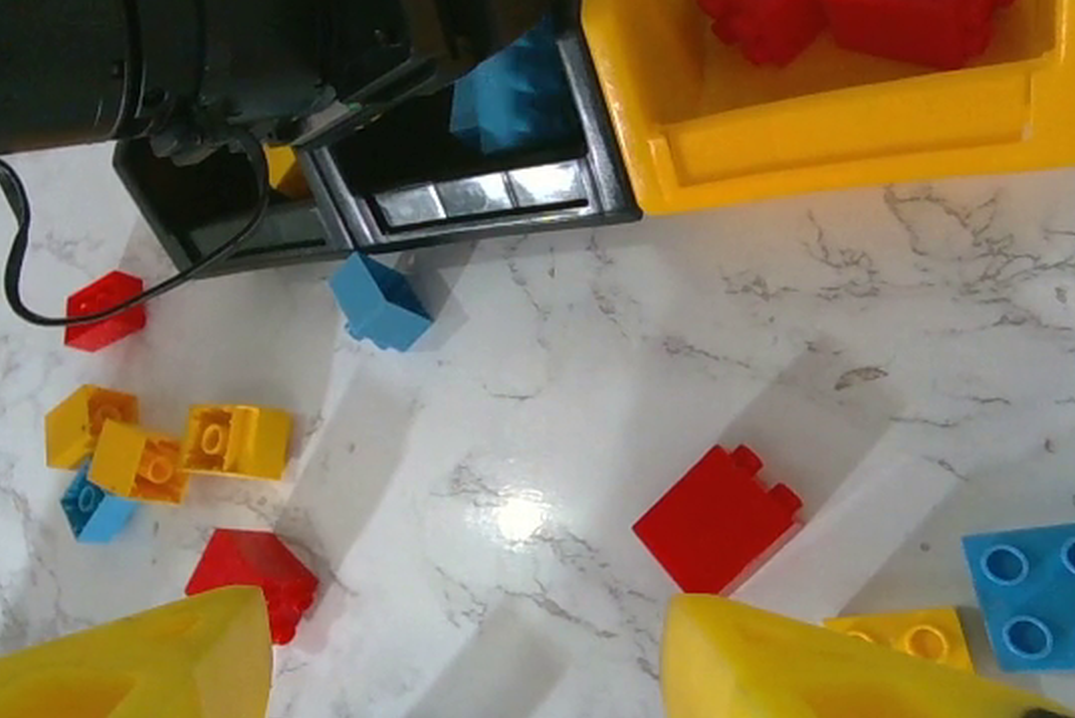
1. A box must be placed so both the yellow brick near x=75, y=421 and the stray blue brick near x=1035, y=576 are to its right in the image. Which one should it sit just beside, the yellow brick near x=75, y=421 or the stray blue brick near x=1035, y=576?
the yellow brick
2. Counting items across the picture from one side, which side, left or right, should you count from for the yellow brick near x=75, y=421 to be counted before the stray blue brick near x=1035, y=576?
left
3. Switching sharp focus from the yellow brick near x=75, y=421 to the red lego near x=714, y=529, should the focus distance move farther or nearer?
nearer
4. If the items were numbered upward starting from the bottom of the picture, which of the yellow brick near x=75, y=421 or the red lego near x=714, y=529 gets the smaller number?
the red lego
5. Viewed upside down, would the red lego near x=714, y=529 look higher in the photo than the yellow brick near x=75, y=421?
yes
